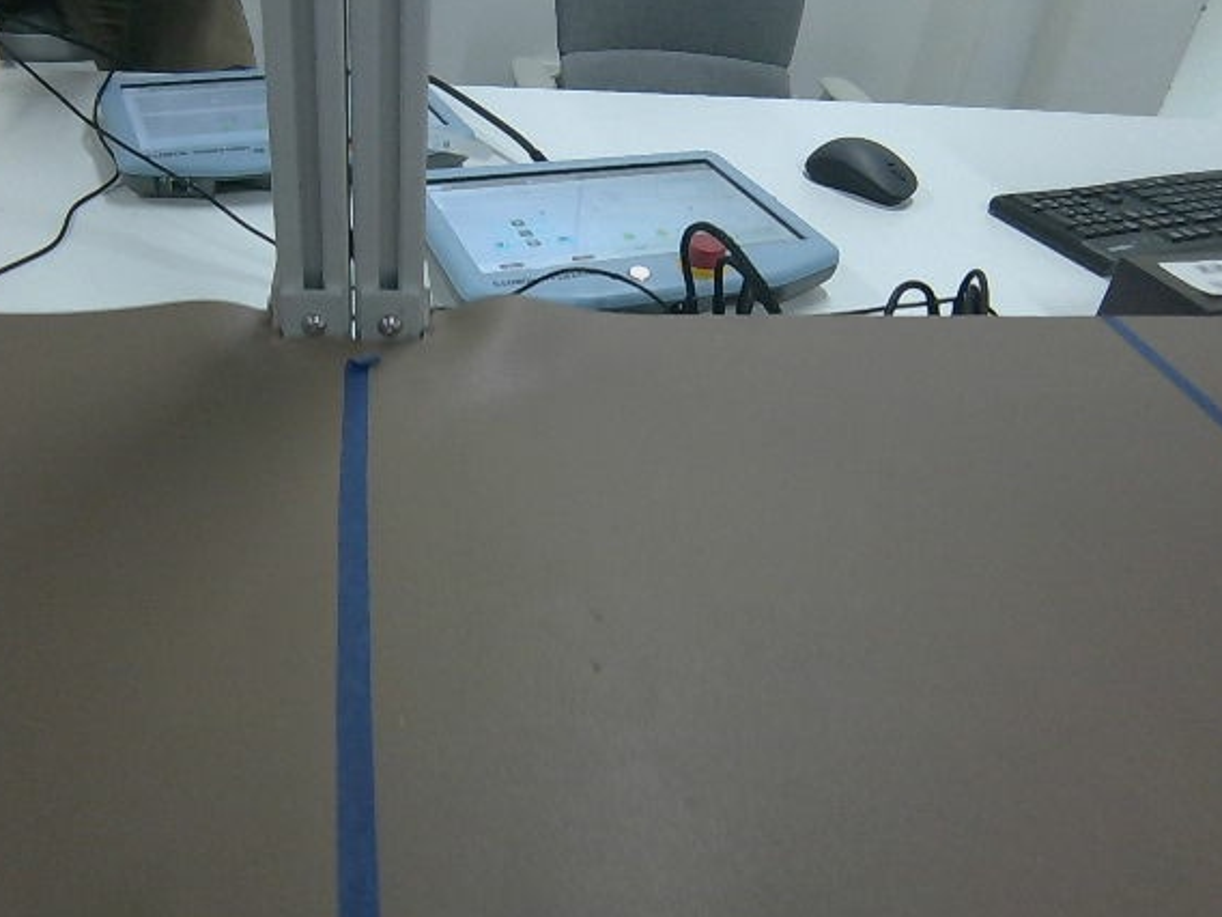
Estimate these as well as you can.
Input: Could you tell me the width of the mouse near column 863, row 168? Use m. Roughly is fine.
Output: ~0.05 m.
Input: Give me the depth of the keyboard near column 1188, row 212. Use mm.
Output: ~867 mm.
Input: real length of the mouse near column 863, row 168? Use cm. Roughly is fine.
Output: ~9 cm.
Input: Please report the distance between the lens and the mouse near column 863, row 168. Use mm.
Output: ~855 mm.
